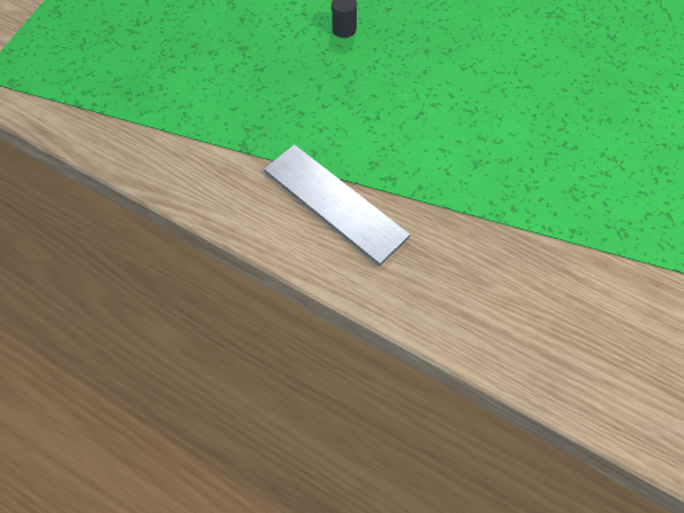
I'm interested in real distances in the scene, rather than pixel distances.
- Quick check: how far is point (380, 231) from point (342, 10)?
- 0.19 m
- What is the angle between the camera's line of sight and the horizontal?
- 61 deg
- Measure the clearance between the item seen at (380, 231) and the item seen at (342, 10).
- 0.12 m
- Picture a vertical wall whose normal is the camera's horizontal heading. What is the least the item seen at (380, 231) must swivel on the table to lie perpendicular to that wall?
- 47 deg
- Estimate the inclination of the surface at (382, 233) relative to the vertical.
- 90 deg
